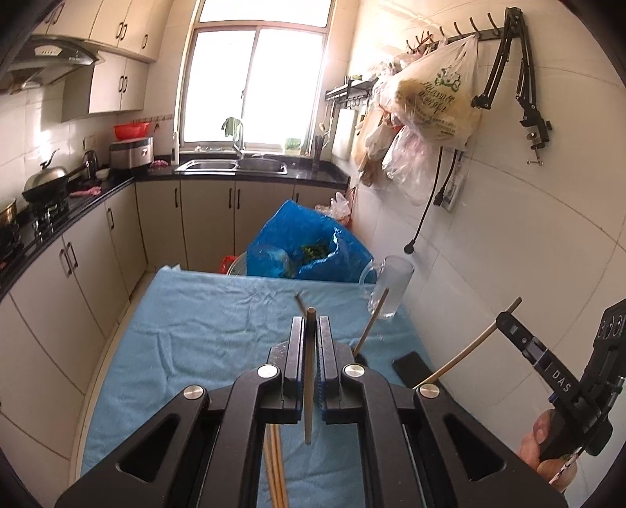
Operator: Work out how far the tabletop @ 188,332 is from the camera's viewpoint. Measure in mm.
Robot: The camera is 454 mm from the tabletop @ 188,332.
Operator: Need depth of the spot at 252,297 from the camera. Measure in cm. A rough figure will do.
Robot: Estimated at 59 cm.
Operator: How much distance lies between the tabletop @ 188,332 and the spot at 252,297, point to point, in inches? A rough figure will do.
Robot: Straight line: 7 in.
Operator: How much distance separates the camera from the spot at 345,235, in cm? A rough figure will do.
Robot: Roughly 88 cm.
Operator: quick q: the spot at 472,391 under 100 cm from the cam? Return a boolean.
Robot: True
